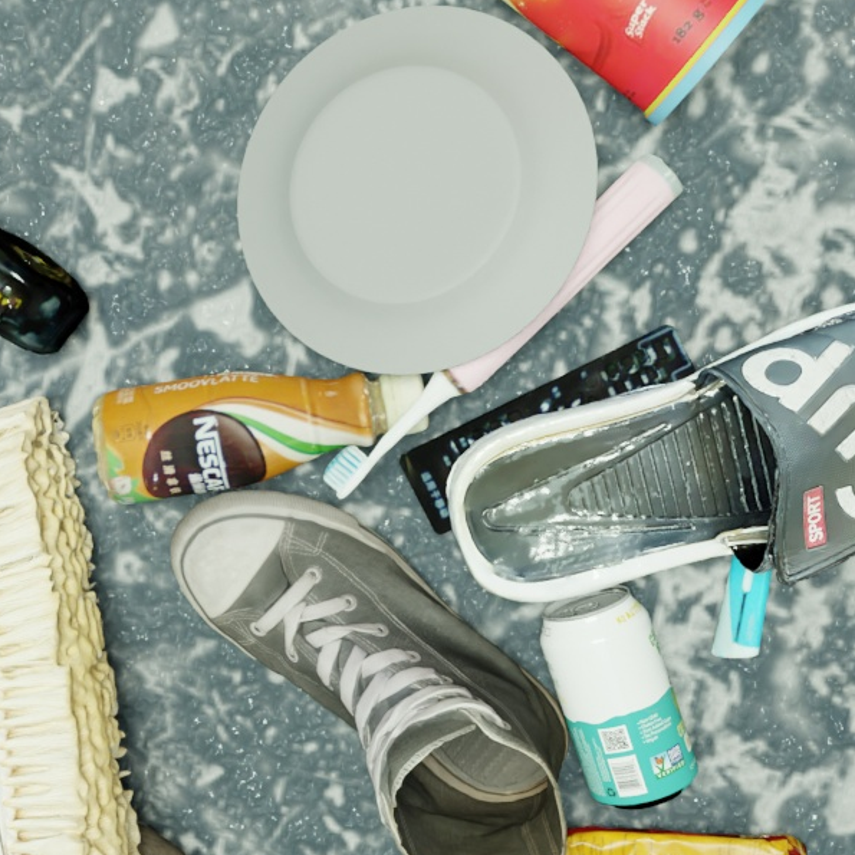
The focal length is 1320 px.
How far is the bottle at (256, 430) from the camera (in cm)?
67.0
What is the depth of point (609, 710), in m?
0.629
